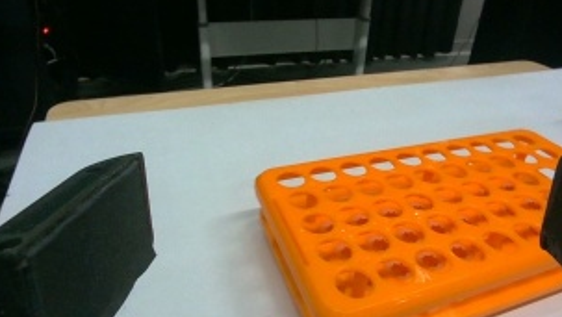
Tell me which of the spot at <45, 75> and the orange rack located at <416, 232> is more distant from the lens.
the spot at <45, 75>
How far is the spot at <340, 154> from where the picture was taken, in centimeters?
38.4 centimeters
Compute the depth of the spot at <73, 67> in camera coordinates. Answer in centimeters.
187.6 centimeters
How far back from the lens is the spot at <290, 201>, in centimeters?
24.6 centimeters
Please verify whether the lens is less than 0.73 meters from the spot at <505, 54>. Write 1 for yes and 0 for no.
0
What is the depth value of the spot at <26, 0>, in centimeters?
118.9 centimeters
